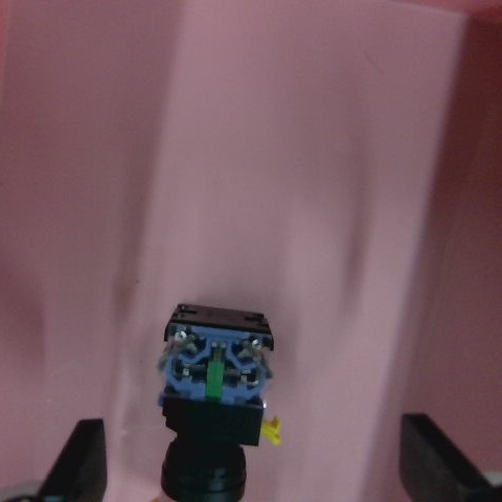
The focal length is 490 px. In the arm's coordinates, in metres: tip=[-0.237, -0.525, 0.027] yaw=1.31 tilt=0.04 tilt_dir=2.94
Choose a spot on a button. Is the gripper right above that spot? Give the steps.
Button: pixel (214, 382)
Where the gripper would land: (249, 427)
Gap right in the image ≈ -0.011 m
Gap up in the image ≈ 0.018 m
Image right, in the arm's axes = (cos(yaw), sin(yaw)) = (cos(1.31), sin(1.31)) = (0.258, 0.966)
Image up, in the arm's axes = (-sin(yaw), cos(yaw)) = (-0.966, 0.258)
Move = gap right * image right + gap up * image up = -0.011 * (0.258, 0.966) + 0.018 * (-0.966, 0.258) = (-0.020, -0.006) m
Goal = tip + move = (-0.237, -0.525) + (-0.020, -0.006) = (-0.257, -0.531) m
Length of the move = sqrt((-0.020)^2 + (-0.006)^2) = 0.021 m
Lined up (within 0.02 m)? 0.021 >= 0.02, so no
